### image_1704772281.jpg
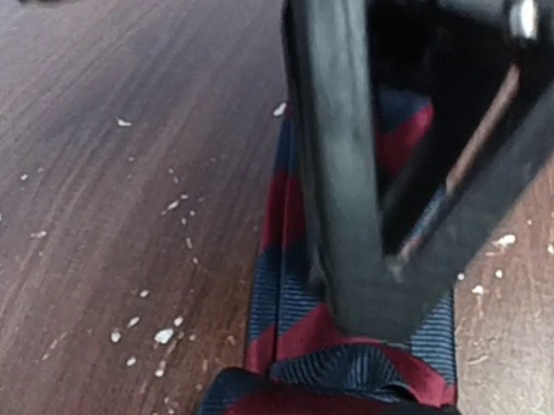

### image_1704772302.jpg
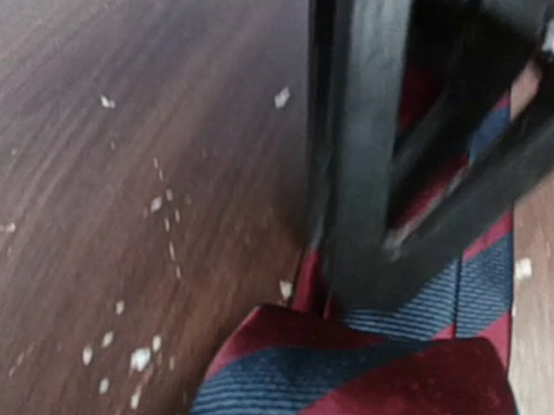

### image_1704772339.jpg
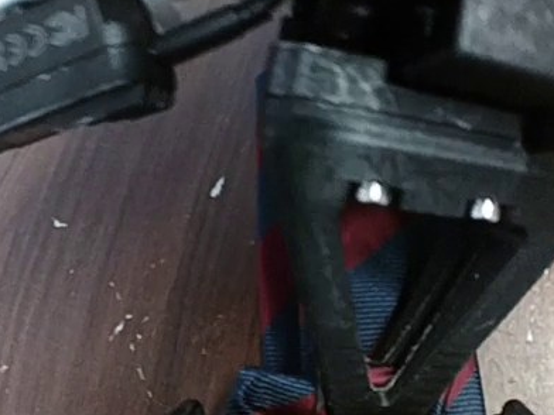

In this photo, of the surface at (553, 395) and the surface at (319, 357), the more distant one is the surface at (553, 395).
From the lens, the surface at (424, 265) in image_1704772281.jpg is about 8 cm away.
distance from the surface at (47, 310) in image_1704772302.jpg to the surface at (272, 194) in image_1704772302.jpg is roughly 8 cm
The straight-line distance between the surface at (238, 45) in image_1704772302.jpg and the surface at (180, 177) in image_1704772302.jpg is 7 cm.
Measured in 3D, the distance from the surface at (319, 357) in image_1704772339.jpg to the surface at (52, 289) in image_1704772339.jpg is 12 cm.
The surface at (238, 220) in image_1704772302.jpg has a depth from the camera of 14 cm.
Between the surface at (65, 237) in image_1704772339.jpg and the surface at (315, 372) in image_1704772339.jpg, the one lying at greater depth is the surface at (65, 237) in image_1704772339.jpg.
